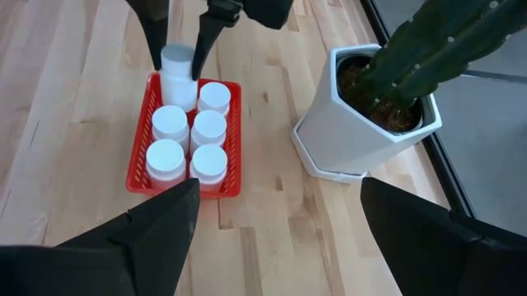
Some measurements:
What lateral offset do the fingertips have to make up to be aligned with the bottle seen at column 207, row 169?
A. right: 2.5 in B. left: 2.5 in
B
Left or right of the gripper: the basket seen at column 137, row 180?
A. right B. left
B
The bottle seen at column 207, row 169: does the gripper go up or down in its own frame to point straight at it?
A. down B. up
A
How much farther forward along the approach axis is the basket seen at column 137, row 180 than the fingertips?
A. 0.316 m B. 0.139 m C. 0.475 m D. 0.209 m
B
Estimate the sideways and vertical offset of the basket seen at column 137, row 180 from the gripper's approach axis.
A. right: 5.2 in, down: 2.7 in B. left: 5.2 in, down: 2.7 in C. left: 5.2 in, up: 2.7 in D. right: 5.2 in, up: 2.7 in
B
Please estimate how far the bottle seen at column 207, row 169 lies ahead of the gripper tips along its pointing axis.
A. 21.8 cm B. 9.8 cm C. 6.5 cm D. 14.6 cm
D
